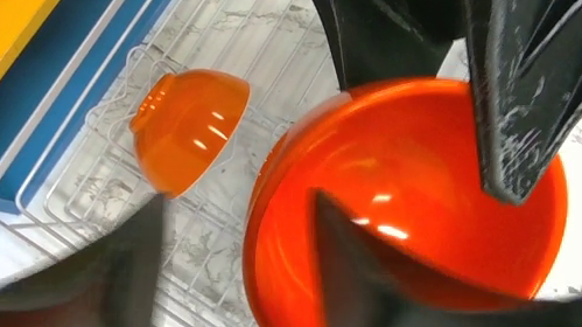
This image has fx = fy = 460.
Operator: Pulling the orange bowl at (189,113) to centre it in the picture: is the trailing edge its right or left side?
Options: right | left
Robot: left
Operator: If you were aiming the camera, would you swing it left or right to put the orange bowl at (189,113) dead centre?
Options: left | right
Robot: left
